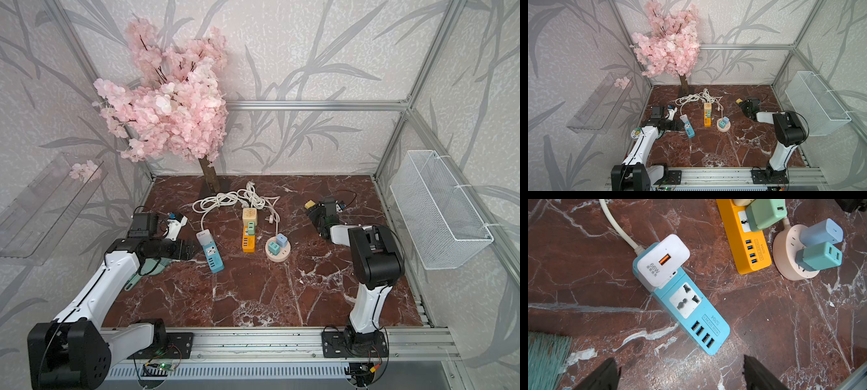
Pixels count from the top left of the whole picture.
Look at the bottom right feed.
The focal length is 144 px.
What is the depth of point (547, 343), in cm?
15.7
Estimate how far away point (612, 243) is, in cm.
20.1
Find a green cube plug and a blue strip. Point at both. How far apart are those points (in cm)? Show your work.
Green cube plug: at (765, 210), depth ≈ 21.0 cm
Blue strip: at (689, 306), depth ≈ 19.3 cm
Difference in the image plane ≈ 17.1 cm
Depth difference = 21.0 - 19.3 = 1.7 cm
Distance = √(difference in the image plane² + depth difference²) = √(17.1² + 1.7²) = 17.2 cm
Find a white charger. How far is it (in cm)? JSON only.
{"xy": [662, 261], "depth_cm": 13.7}
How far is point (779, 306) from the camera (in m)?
0.28
